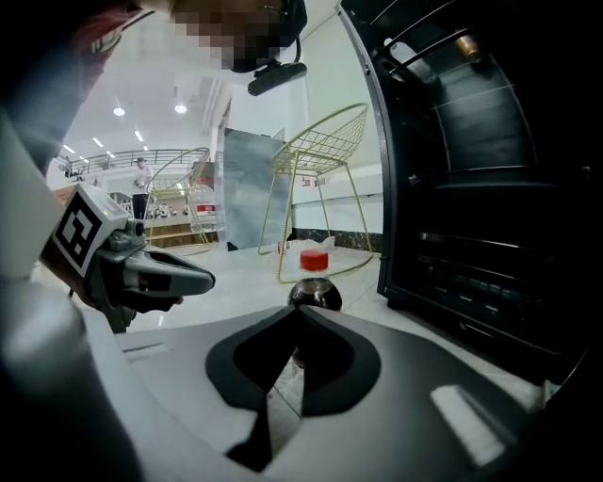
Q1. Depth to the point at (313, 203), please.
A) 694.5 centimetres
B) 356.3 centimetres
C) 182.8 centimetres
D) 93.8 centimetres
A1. D)

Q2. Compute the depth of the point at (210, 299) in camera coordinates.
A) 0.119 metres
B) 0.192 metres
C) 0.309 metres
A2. C)

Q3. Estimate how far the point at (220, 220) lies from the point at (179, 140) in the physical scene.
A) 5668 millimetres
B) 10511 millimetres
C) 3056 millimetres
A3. A)

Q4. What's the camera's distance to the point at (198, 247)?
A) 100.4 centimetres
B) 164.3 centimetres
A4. A)

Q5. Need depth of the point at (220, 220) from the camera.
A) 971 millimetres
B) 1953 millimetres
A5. A)

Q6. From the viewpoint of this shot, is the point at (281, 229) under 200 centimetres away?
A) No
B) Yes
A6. B)

